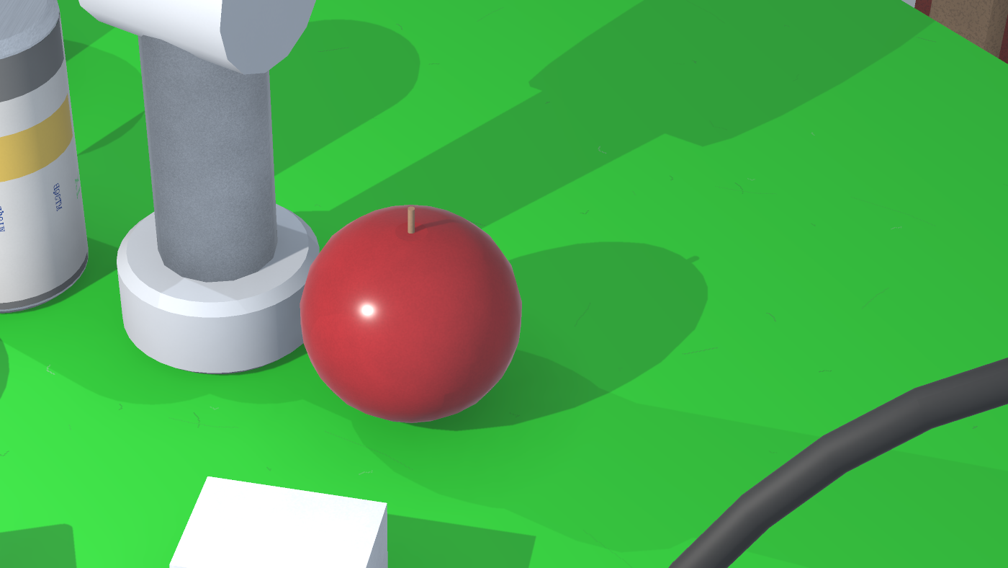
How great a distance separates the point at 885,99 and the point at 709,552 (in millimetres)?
615

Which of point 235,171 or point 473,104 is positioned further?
point 473,104

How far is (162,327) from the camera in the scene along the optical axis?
2.550 ft

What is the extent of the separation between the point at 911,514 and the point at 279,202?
301 mm

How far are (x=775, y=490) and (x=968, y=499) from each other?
0.40 meters

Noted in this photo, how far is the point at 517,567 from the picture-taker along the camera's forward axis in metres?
0.71

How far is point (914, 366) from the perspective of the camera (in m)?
0.81

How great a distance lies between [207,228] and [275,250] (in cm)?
3.9

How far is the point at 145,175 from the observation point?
0.89 meters

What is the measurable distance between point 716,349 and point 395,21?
0.28 m

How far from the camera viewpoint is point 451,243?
738 mm

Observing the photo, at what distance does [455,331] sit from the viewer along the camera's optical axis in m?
0.73

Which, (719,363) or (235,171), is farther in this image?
(719,363)

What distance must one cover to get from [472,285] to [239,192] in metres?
0.10

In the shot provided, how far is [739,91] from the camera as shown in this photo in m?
0.96

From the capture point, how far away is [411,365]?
727 millimetres

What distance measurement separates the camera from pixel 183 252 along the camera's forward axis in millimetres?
773

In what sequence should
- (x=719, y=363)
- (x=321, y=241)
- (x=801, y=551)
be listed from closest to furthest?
(x=801, y=551) → (x=719, y=363) → (x=321, y=241)

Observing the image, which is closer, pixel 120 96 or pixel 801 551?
pixel 801 551

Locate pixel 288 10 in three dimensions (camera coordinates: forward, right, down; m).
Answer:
(0.722, -0.075, -0.095)

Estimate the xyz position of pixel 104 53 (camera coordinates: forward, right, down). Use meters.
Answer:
(0.969, -0.187, -0.108)

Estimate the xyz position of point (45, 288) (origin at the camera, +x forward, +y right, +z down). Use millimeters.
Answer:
(813, -180, 2)

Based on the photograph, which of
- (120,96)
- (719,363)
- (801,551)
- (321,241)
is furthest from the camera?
(120,96)
